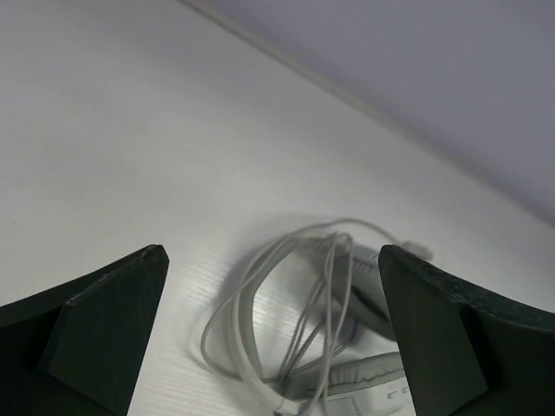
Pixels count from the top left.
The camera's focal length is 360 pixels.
### Work out how far the spot at pixel (68, 24) is from the camera's viewpoint. Round it.
It's about 0.40 metres away.

### Work out how far the spot at pixel (351, 351) is from the camera's viewpoint. Round it.
It's about 0.41 metres away.

### Work out how far the spot at pixel (75, 42) is from the camera's viewpoint. Round it.
It's about 0.40 metres away.

### Work out how far the spot at pixel (419, 295) is from the camera's viewpoint. Round it.
It's about 0.11 metres away.

### Work out how far the spot at pixel (3, 107) is from the camera's viewpoint. Round it.
It's about 0.35 metres away.

